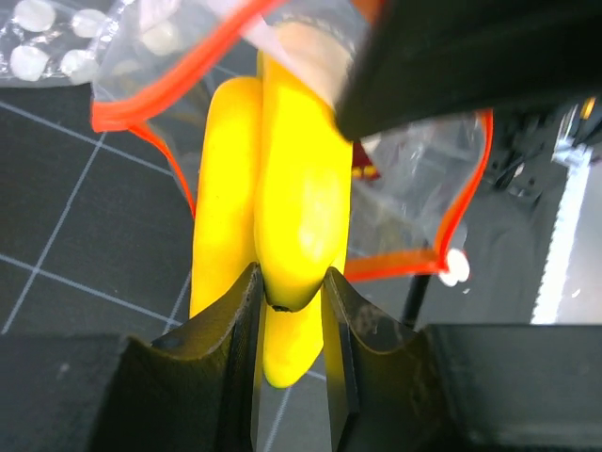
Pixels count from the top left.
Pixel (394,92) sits 11.2 cm from the camera.
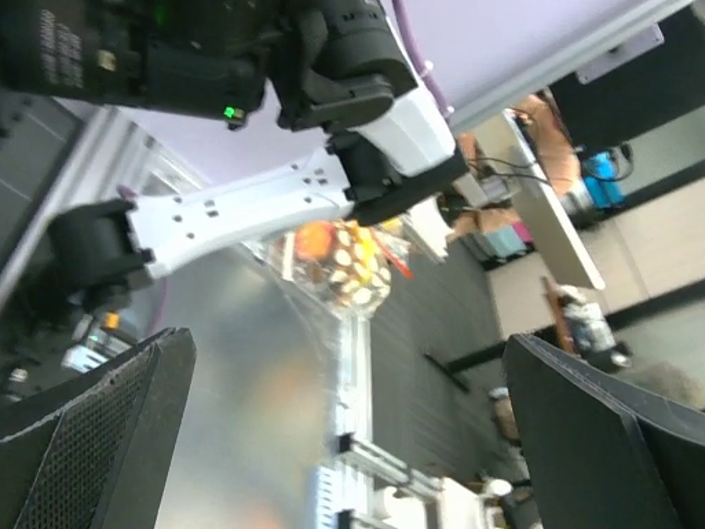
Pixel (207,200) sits 47.5 cm from the camera.
